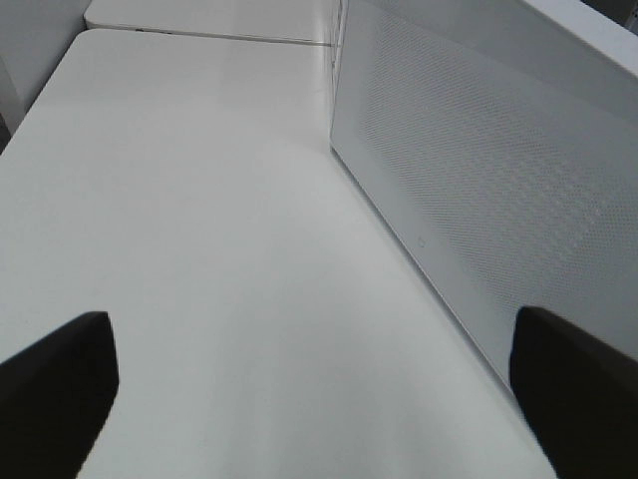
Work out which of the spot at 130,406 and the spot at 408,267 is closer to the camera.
spot at 130,406
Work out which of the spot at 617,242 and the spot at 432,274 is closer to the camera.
spot at 617,242
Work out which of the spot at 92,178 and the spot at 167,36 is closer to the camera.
spot at 92,178
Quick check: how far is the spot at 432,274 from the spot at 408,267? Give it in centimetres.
2.2
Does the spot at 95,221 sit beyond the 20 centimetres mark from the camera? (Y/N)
Y
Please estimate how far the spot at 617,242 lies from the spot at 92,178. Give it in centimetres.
44.2
